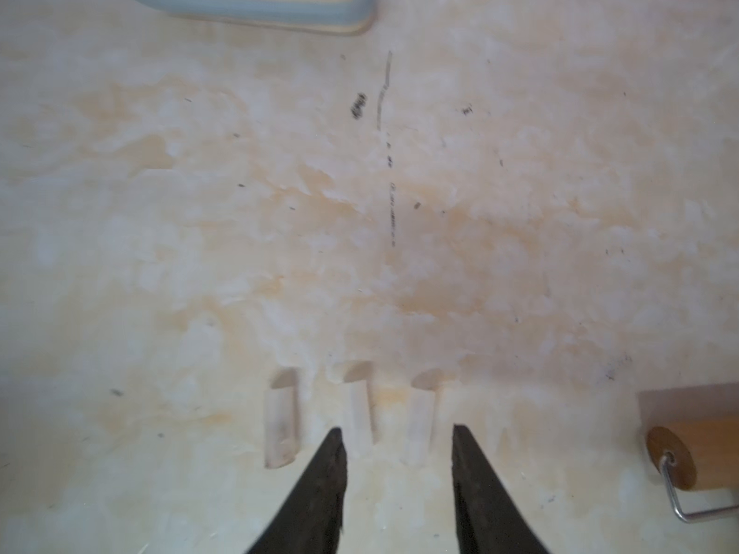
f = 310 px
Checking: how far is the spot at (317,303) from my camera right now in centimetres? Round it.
19 cm

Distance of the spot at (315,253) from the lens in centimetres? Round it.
20 cm

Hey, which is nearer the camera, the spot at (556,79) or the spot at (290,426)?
the spot at (290,426)

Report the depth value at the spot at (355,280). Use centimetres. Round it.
20 cm

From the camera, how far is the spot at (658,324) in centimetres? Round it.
18 cm

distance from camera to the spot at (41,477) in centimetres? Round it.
18 cm

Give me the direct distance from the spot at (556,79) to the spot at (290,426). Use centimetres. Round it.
29 cm

